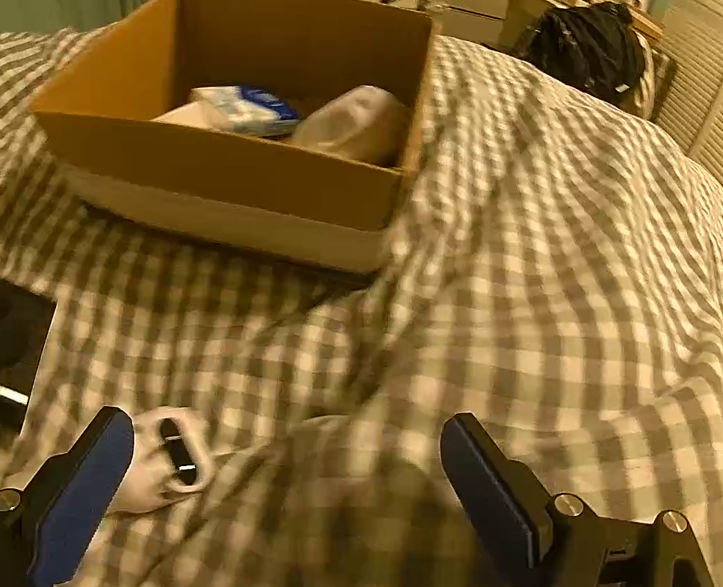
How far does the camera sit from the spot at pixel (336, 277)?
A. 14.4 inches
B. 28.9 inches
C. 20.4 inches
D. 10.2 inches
D.
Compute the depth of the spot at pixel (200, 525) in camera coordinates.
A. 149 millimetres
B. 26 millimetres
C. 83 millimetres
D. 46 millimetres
A.
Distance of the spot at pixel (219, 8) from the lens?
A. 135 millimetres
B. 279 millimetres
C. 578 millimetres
B.
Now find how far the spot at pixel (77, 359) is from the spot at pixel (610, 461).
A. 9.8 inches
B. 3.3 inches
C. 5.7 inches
A.
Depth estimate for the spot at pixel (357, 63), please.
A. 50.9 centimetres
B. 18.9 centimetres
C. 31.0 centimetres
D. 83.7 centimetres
C.
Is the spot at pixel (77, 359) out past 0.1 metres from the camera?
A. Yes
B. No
A.
